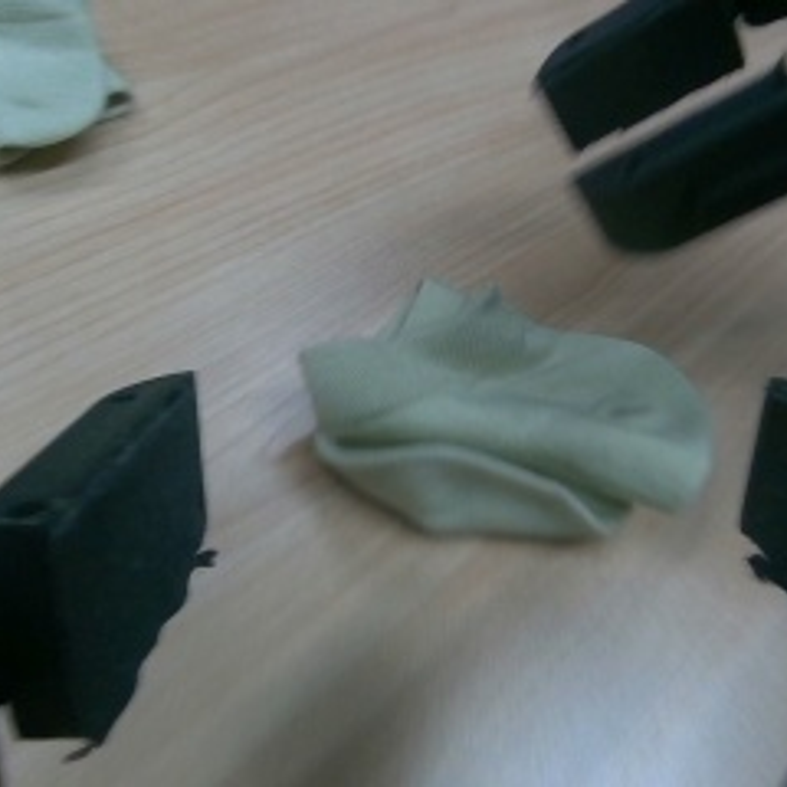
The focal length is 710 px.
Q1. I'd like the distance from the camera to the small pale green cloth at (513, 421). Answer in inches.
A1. 6.3 inches

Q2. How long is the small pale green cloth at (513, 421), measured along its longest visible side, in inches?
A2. 3.8 inches

